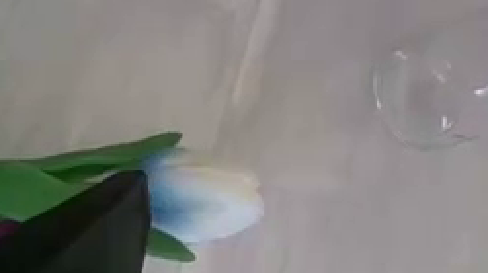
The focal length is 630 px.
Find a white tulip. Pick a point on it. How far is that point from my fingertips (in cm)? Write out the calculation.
Where the fingertips would meet: pixel (349, 204), depth ≈ 10.9 cm
White tulip: pixel (198, 201), depth ≈ 22.2 cm
Forward = object depth - fingertip depth = 22.2 - 10.9 = 11.3 cm
Right of the fingertips ≈ -4.2 cm
Down from the fingertips ≈ 1.8 cm
Total distance = √(forward² + right² + down²) = √(11.3² + (-4.2)² + 1.8²) = 12.2 cm
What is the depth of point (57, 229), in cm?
8.0
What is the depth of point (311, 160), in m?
0.281
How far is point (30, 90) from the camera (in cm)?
23.0
